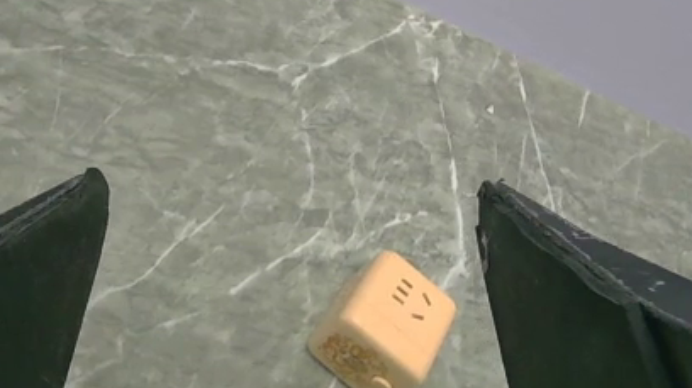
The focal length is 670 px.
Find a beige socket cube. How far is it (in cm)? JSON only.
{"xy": [380, 334], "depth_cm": 35.1}
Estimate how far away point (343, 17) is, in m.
0.58
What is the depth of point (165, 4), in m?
0.50
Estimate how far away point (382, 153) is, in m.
0.51
